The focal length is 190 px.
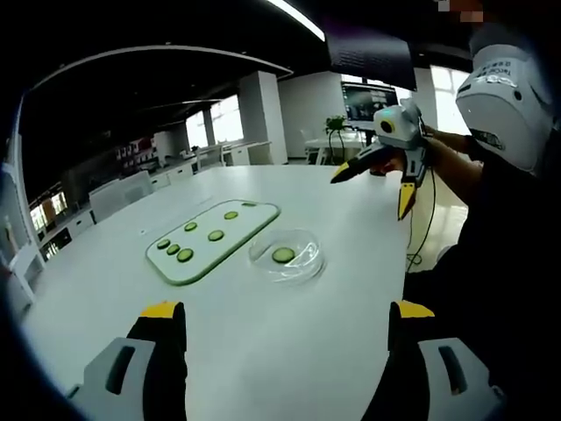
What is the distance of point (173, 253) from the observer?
0.968ft

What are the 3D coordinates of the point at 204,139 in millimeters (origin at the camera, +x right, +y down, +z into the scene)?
(-2783, -2532, 5508)

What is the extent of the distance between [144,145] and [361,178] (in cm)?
675.4

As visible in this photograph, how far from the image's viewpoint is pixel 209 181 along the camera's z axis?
827 mm

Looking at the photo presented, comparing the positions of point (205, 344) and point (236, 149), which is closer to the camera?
point (205, 344)

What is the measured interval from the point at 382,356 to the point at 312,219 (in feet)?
0.93

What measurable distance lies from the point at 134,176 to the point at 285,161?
424.6 cm

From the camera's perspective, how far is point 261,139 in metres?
4.31

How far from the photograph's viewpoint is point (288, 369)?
121 mm

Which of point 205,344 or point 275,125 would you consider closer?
point 205,344

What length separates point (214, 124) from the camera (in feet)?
17.62

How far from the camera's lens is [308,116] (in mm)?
4433

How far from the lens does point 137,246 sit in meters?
0.34

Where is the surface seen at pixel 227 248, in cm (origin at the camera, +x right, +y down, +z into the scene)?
(-10.0, 5.9, 29.9)

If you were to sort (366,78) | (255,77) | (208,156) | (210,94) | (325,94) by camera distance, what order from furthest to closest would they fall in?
(210,94) > (325,94) > (255,77) > (208,156) > (366,78)

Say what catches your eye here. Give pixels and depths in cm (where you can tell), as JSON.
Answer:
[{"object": "cable", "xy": [425, 232]}, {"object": "pale green cutting board", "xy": [213, 239], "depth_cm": 32.4}, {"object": "white table", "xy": [263, 352], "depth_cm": 14.0}, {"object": "clear petri dish", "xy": [286, 256]}]

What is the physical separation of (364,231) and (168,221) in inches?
19.72

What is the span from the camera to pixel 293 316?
0.18 meters
